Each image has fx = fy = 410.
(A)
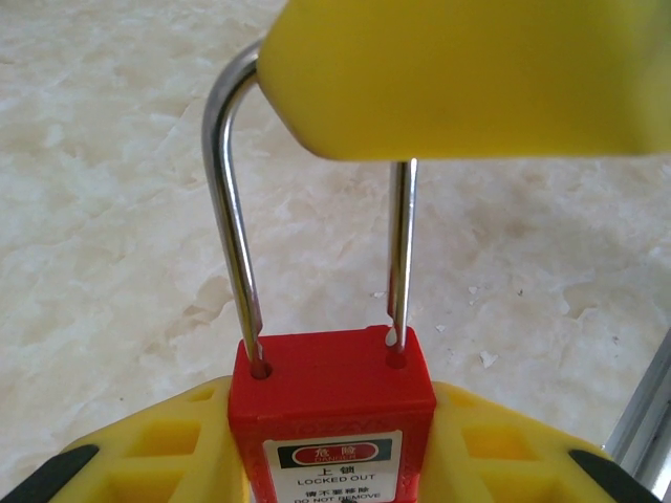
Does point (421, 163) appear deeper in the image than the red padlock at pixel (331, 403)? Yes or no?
yes
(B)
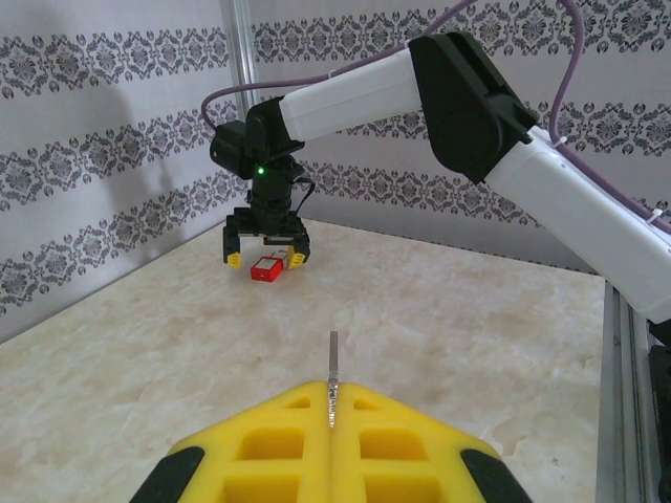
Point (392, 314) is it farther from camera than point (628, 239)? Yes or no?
yes
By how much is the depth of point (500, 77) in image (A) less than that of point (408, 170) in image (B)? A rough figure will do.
73 cm
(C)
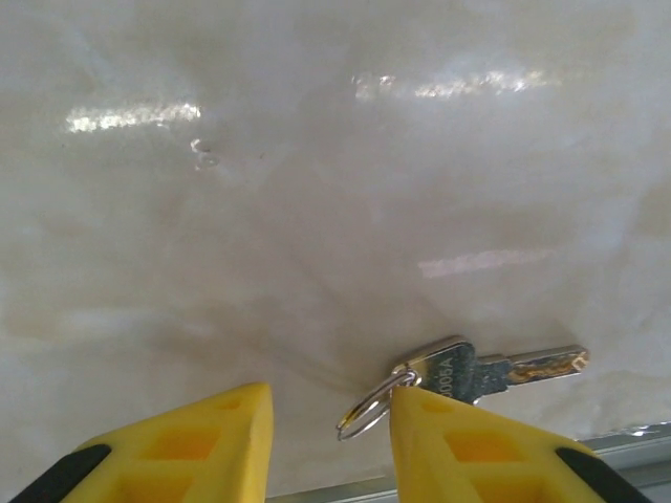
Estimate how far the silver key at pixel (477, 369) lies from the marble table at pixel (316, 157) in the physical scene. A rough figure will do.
6 cm
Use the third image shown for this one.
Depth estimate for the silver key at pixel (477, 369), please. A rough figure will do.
10 cm
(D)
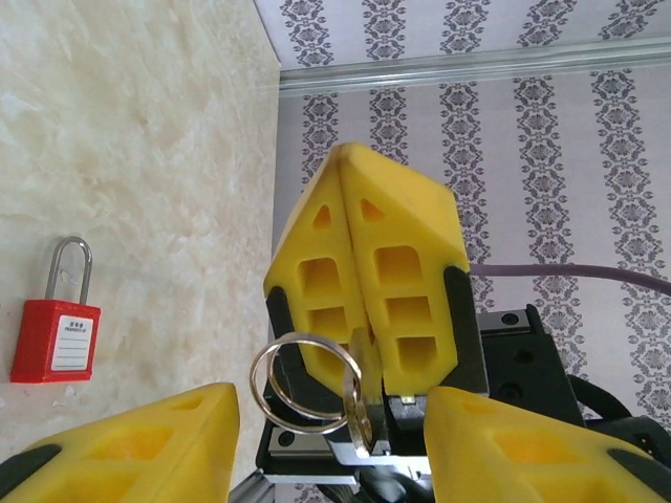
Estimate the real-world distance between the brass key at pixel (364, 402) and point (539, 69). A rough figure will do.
84 cm
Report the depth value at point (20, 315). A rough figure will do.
23 cm
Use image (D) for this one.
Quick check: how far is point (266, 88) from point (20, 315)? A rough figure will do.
57 cm
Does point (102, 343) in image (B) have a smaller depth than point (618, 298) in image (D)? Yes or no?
yes
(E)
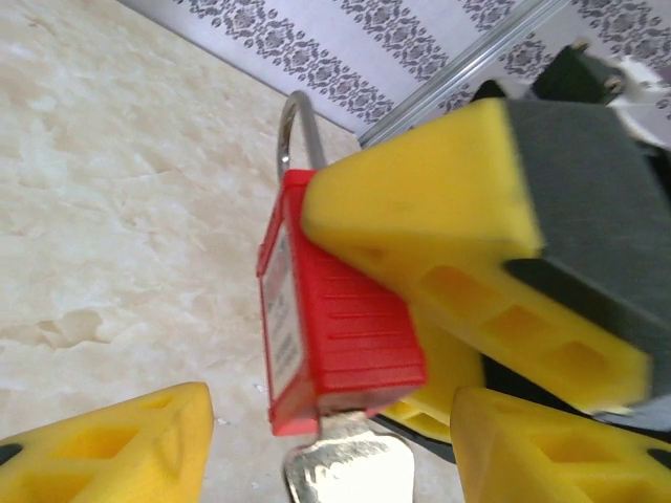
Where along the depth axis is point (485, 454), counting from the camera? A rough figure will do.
8 cm
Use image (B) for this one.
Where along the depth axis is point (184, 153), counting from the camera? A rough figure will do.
78 cm
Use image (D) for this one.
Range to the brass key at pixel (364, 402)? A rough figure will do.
11 cm
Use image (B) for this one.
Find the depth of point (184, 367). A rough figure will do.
50 cm
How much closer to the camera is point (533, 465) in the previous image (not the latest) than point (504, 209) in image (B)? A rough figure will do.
65 cm
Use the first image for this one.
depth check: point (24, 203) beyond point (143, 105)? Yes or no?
no
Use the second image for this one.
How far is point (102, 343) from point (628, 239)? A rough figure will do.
61 cm
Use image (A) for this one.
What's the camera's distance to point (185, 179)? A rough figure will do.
35 cm
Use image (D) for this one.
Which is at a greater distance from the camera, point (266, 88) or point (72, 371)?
point (266, 88)
